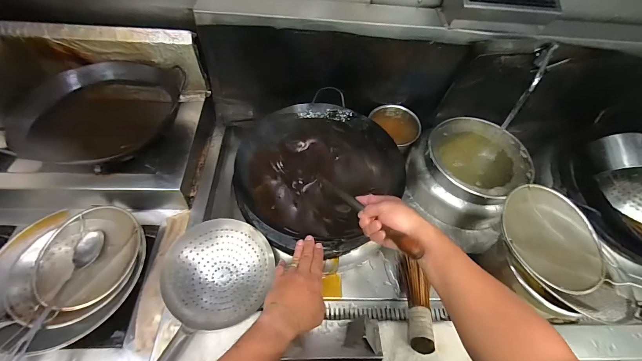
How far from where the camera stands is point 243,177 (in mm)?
752

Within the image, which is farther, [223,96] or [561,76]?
[561,76]

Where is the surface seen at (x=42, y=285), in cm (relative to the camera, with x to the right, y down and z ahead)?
(-64.1, 24.3, 67.8)

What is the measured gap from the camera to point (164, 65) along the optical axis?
3.024ft

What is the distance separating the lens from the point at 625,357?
0.77 meters

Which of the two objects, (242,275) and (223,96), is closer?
(242,275)

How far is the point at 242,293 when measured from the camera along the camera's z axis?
0.72 metres

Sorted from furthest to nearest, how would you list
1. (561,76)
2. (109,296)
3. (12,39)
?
(561,76) → (12,39) → (109,296)

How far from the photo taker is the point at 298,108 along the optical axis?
88.3cm

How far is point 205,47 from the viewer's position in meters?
0.82

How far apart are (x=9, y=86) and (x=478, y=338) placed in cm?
126.9

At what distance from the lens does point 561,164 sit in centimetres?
93.0

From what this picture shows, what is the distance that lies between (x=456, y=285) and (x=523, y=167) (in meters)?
0.61

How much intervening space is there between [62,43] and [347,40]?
2.687 ft

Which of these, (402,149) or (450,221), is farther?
(402,149)

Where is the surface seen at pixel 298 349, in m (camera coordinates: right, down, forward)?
(-0.049, 0.365, 0.634)

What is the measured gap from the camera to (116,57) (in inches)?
35.22

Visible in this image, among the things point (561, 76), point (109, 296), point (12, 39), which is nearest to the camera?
point (109, 296)

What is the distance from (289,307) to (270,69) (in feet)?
2.32

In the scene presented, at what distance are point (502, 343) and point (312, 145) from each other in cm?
62.3

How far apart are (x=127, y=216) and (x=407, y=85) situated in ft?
3.03

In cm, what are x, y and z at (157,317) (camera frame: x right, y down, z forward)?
(-37.3, 31.4, 67.2)

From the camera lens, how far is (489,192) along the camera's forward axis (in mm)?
831
